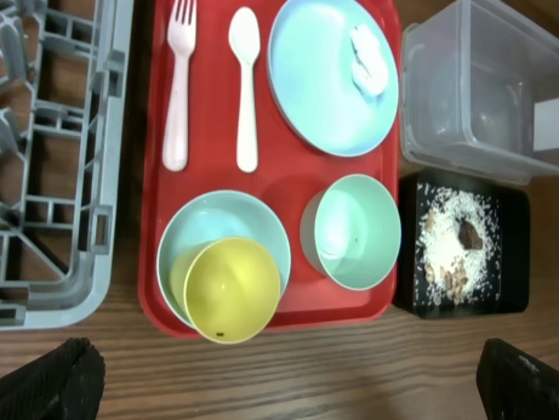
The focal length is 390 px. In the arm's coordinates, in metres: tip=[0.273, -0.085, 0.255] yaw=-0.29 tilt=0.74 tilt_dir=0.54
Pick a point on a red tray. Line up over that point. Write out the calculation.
Red tray: at (296, 171)
Where the gripper would land: (118, 277)
Error right in the picture ≈ 0.173 m
Error up in the picture ≈ 0.107 m
Picture right, in the arm's axes = (cos(yaw), sin(yaw)) = (cos(-0.29), sin(-0.29)) = (0.958, -0.286)
Picture up, in the arm's axes = (-sin(yaw), cos(yaw)) = (0.286, 0.958)
Move = error right × picture right + error up × picture up = 0.173 × (0.958, -0.286) + 0.107 × (0.286, 0.958) = (0.196, 0.053) m
New position = tip + move = (0.273, -0.085) + (0.196, 0.053) = (0.469, -0.032) m
Length of the move = √(0.196² + 0.053²) = 0.203 m
Lined up already (within 0.02 m)? 0.203 ≥ 0.02, so no
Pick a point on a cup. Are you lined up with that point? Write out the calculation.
Cup: at (351, 220)
Where the gripper would land: (118, 277)
Error right in the picture ≈ 0.247 m
Error up in the picture ≈ 0.058 m
Picture right, in the arm's axes = (cos(yaw), sin(yaw)) = (cos(-0.29), sin(-0.29)) = (0.958, -0.286)
Picture up, in the arm's axes = (-sin(yaw), cos(yaw)) = (0.286, 0.958)
Move = error right × picture right + error up × picture up = 0.247 × (0.958, -0.286) + 0.058 × (0.286, 0.958) = (0.253, -0.015) m
New position = tip + move = (0.273, -0.085) + (0.253, -0.015) = (0.526, -0.100) m
Length of the move = √(0.253² + (-0.015)²) = 0.253 m
Lined up (within 0.02 m)? 0.253 ≥ 0.02, so no
